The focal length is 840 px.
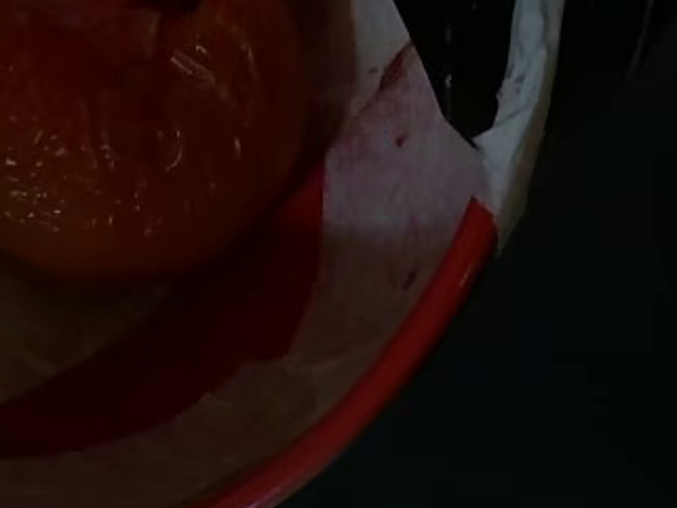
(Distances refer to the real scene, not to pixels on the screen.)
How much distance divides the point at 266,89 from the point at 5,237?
56 mm

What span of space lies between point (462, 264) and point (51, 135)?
0.345 ft

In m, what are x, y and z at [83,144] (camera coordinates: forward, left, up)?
(0.161, 0.047, 0.020)

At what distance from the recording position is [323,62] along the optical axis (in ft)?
0.572

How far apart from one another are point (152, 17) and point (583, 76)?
0.369ft

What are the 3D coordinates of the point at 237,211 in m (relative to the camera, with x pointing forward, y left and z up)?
(0.160, 0.018, 0.008)

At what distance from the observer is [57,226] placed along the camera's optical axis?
0.546 ft

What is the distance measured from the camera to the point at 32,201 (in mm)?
165

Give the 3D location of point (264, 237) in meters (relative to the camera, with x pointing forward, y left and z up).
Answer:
(0.170, 0.014, 0.003)

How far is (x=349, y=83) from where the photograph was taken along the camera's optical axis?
6.61 inches

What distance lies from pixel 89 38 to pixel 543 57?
0.117 meters

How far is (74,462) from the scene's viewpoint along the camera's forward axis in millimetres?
135

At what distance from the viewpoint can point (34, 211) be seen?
0.166 metres

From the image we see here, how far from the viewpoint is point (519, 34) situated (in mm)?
72

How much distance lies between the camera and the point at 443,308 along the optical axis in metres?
0.083

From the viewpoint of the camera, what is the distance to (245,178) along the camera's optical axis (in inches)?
6.22
